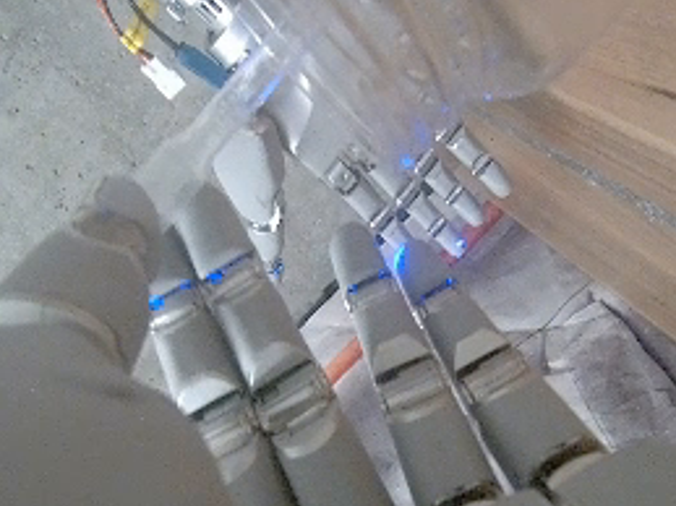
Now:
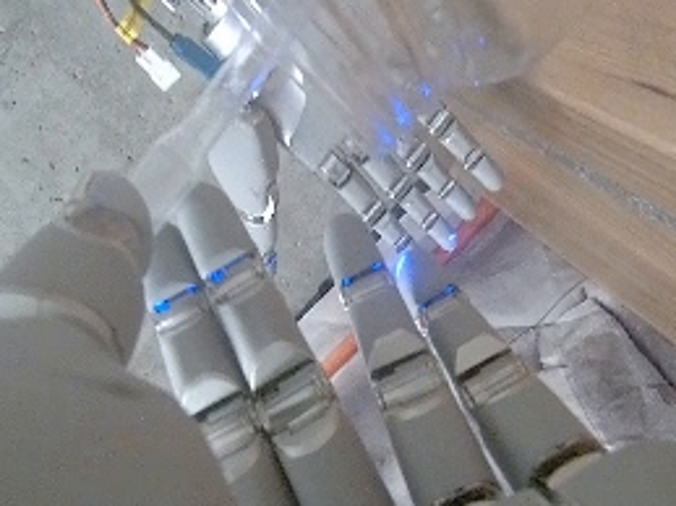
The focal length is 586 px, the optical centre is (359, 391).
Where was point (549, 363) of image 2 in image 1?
[556, 367]
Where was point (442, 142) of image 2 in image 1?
[449, 147]
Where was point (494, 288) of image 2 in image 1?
[499, 290]
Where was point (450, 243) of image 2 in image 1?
[457, 249]
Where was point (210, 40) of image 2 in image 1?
[215, 49]
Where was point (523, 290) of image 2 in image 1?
[528, 293]
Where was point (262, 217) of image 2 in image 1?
[268, 226]
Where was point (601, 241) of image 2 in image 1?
[609, 244]
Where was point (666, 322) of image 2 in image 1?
[675, 325]
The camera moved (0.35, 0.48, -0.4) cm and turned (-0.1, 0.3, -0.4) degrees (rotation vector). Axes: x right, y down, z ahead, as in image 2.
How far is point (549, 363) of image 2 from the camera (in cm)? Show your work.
Match in image 1: (556, 367)
Lens distortion: small
Without the rotation = (556, 367) rotated by (0.1, -0.3, 0.4) degrees = (553, 367)
Disparity in x = 553 - 549 = 4 px, too small to triangulate
Depth by eye ~ 69.6 cm
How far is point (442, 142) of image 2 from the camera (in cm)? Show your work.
Match in image 1: (449, 147)
Lens distortion: small, but non-square pixels can throw off triangulation
Depth by eye ~ 38.0 cm
